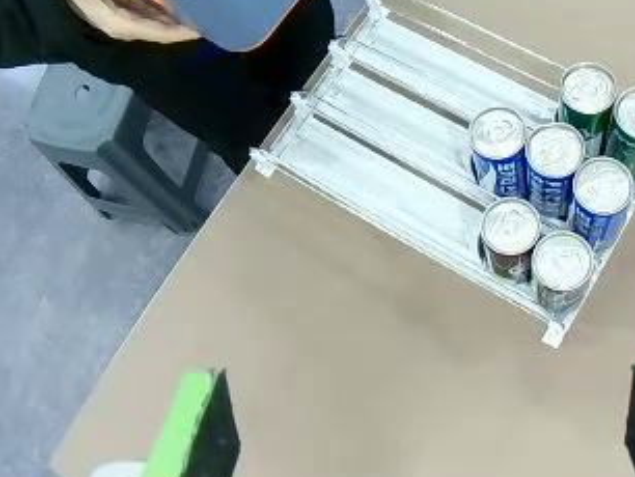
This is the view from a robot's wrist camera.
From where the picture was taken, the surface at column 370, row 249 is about 77.5 cm away.
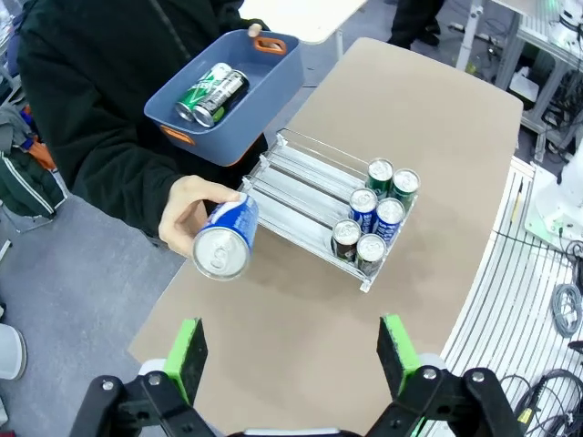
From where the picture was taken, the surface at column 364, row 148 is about 80.4 cm away.
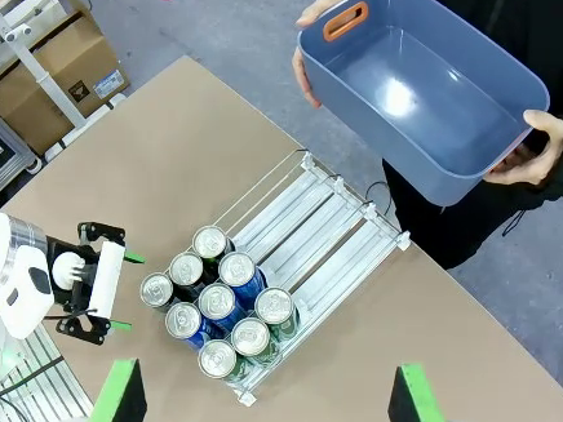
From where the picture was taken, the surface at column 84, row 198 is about 89.3 cm away.
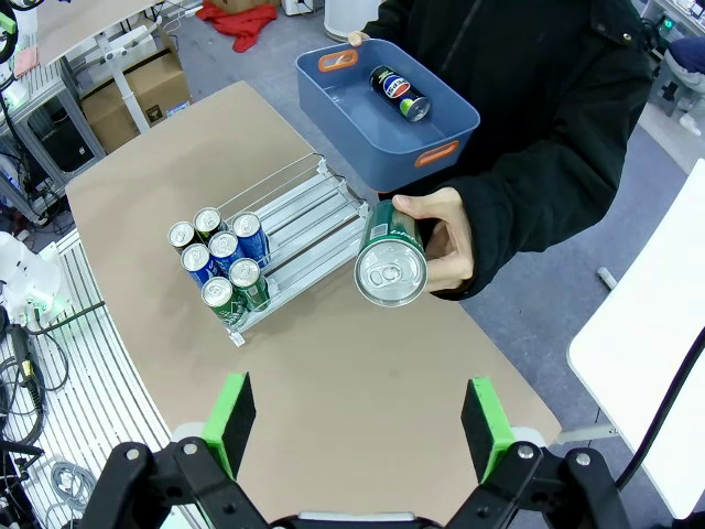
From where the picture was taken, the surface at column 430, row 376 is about 70.5 cm away.
